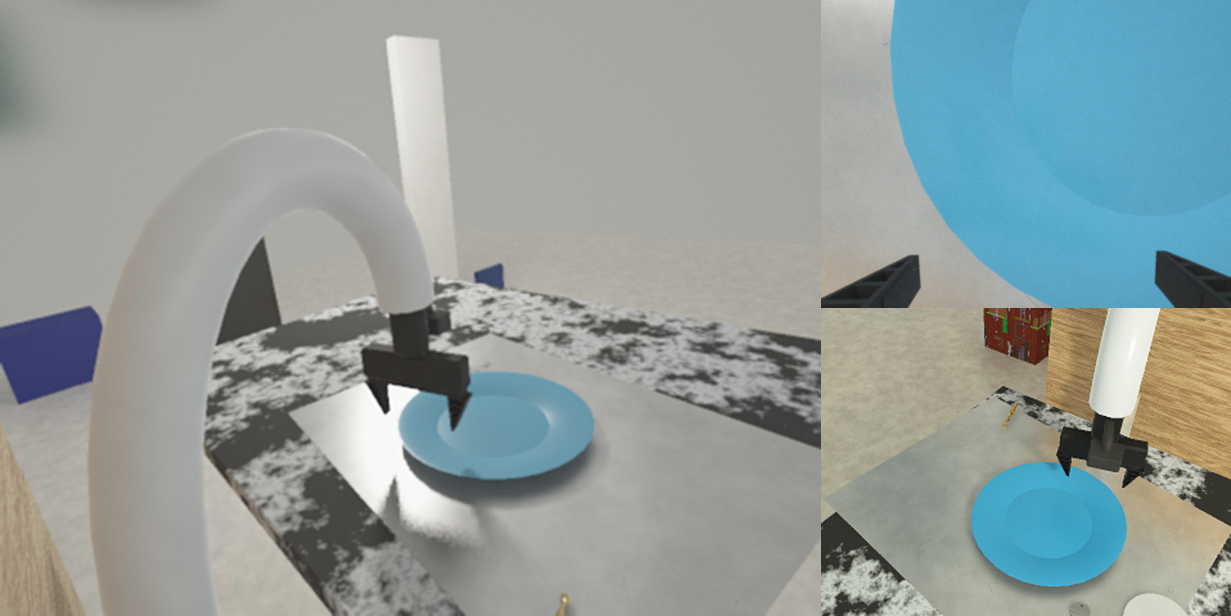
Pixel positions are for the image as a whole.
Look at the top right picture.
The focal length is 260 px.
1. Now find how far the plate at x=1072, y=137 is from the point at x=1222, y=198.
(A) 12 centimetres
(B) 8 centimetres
(B)
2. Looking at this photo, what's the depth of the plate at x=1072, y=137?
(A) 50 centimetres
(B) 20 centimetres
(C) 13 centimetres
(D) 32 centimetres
(C)
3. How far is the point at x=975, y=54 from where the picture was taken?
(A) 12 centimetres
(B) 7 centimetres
(A)
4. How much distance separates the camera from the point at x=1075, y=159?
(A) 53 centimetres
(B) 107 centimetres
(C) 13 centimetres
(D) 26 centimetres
(C)
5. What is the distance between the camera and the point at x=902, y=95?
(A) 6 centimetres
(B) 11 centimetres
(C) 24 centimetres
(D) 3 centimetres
(B)
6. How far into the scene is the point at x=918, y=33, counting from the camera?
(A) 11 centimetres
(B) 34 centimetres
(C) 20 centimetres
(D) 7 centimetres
(A)
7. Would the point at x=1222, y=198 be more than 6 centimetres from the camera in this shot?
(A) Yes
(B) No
(A)
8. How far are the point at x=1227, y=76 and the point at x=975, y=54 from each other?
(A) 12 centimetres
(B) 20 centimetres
(A)
